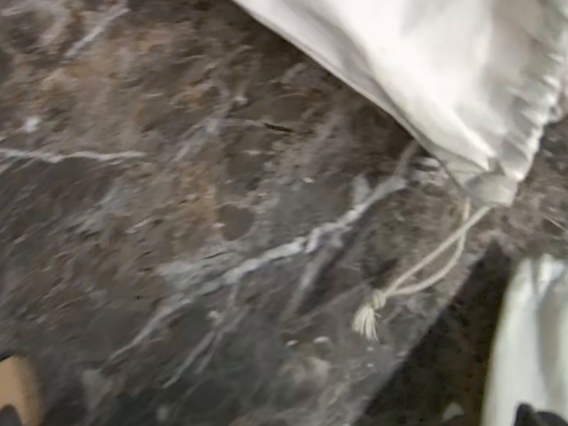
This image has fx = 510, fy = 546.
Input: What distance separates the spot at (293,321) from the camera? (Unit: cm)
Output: 22.0 cm
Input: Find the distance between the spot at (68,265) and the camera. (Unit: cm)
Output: 22.9 cm
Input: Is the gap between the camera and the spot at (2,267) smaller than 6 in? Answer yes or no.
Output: no
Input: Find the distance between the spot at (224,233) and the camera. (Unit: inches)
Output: 9.1 in
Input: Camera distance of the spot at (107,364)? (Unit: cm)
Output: 21.5 cm
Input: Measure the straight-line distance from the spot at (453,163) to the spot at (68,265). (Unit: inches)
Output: 6.6 in
